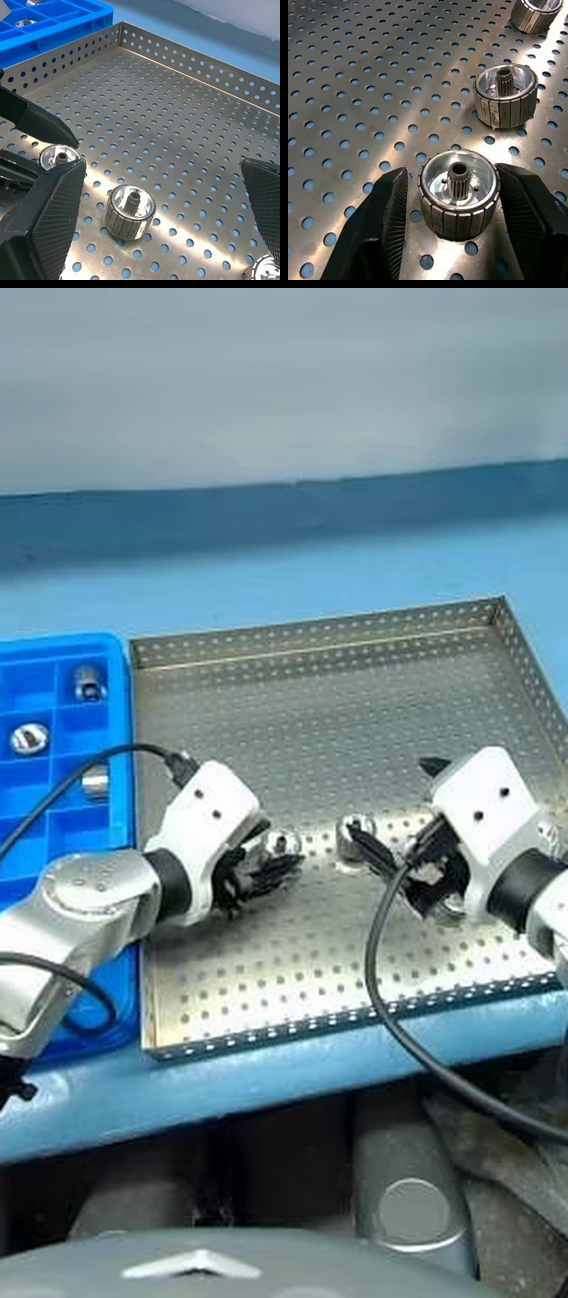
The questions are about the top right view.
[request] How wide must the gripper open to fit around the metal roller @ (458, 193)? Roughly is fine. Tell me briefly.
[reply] 0.03m or so.
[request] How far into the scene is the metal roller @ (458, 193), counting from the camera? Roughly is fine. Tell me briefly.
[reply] Depth: 0.10m.
